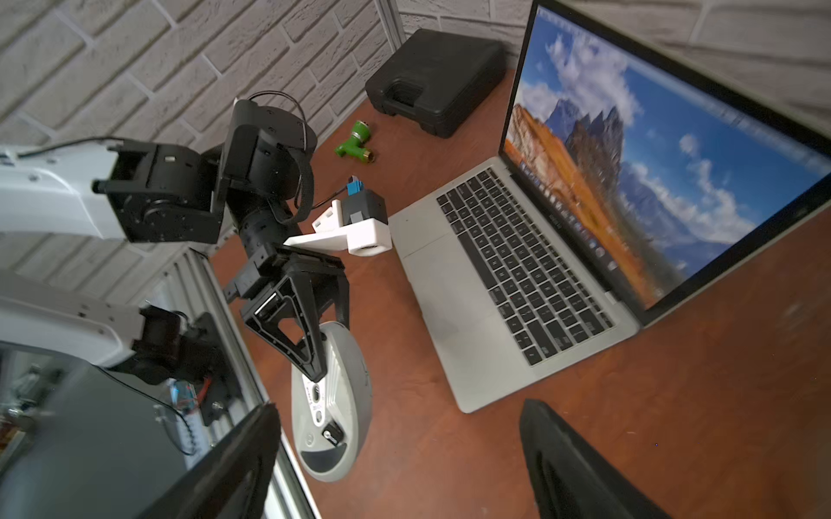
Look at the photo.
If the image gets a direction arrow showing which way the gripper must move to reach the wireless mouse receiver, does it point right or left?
left
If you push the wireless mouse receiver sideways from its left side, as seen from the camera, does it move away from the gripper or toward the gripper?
toward the gripper
